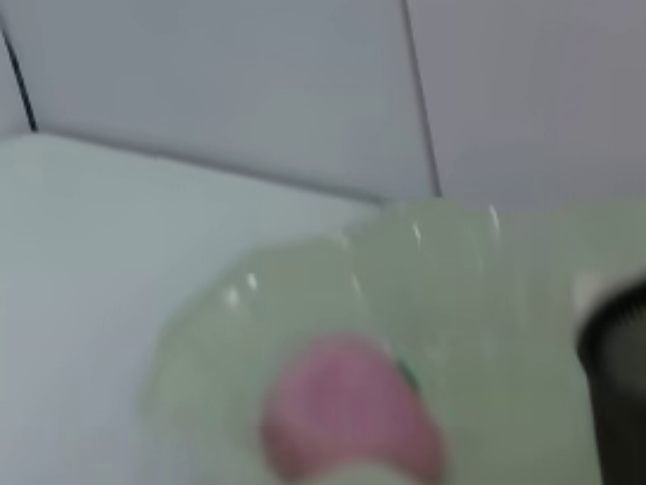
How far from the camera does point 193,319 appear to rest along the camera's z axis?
53.6 cm

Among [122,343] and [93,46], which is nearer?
[122,343]

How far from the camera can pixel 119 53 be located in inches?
35.39

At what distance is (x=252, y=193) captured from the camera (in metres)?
0.817

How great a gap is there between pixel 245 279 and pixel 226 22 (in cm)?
27.7

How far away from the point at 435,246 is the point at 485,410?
7.1cm

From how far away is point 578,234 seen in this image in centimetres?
56.0

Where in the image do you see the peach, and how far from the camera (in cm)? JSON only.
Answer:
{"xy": [347, 410], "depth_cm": 48.0}

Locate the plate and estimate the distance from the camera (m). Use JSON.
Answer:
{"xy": [205, 355], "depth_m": 0.526}

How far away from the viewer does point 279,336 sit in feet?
1.818

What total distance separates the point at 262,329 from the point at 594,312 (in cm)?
19.3

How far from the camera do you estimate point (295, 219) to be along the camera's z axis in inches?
30.17

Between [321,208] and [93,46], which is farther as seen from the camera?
[93,46]

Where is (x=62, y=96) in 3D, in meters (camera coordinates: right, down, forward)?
(-0.179, -0.101, 0.978)

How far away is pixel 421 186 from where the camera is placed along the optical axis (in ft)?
2.429

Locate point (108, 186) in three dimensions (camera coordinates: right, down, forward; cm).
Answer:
(-13.2, -3.5, 88.0)

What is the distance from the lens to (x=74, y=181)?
89.7 cm

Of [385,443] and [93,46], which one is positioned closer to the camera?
[385,443]

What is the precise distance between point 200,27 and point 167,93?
0.071 metres
